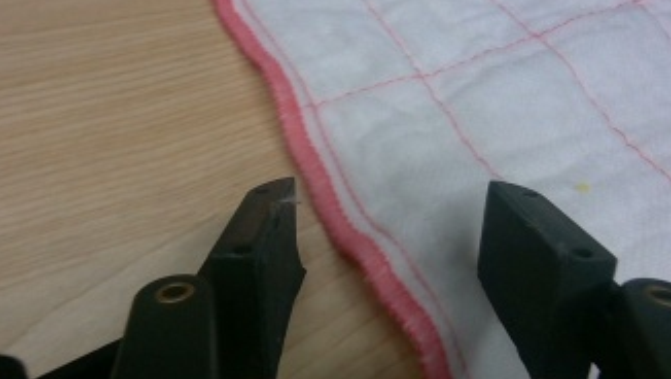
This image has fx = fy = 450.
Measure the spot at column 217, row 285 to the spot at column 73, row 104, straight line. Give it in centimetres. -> approximately 9.1 cm
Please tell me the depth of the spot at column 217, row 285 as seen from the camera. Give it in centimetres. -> approximately 7.0 cm
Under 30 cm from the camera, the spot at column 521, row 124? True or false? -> true
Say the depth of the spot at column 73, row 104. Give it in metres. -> approximately 0.130 m
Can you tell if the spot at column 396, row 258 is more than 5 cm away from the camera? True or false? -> true
